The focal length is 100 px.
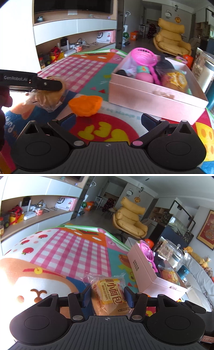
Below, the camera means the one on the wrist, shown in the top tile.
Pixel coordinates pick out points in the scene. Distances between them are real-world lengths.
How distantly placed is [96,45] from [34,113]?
5.704 ft

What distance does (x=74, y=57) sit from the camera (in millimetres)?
397

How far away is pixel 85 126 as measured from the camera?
6.26 inches

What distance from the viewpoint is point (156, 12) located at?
12.301 feet

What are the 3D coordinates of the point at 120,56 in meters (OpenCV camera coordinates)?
(0.057, -0.152, 0.431)

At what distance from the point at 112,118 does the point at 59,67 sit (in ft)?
0.90

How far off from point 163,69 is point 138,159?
0.22 meters

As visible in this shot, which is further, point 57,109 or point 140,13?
point 140,13

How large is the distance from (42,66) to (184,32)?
264.1 cm

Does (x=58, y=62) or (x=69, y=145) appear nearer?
(x=69, y=145)

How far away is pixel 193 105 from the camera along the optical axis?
128 millimetres

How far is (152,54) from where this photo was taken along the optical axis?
27.8 centimetres

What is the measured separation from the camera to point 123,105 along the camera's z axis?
19.5 centimetres

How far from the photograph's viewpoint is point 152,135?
0.06 metres

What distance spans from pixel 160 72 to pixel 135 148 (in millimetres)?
212

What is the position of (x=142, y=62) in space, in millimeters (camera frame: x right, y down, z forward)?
(100, -81, 276)

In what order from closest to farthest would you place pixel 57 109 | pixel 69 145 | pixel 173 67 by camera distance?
pixel 69 145
pixel 57 109
pixel 173 67

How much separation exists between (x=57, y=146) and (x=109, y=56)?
419mm

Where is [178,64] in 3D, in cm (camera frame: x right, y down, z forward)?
(22.8, -8.6, 25.9)

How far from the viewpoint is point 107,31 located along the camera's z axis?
68.25 inches

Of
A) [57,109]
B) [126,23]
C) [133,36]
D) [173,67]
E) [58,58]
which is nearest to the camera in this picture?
[57,109]

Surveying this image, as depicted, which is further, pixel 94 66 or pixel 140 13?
pixel 140 13

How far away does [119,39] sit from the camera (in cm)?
217.3
